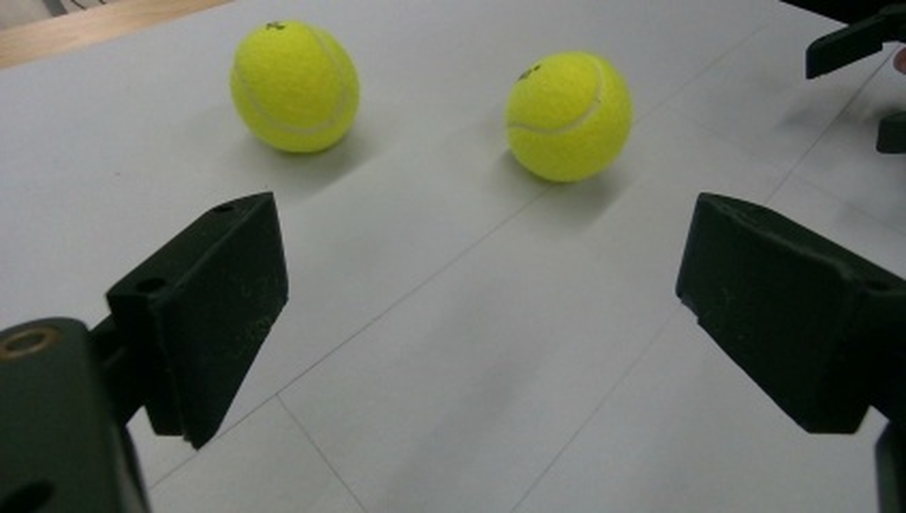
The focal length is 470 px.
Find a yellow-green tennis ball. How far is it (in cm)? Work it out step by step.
Pixel: (293, 80)
Edges: (231, 86), (357, 86)
Size in pixels = 357 − 231 = 126 px
Physical size ≈ 6.1 cm
Depth = focal length × physical size / size in pixels = 470 × 6.1 / 126 = 22.8 cm
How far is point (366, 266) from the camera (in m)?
0.224
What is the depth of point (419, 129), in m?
0.289
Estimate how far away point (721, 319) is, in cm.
8.6
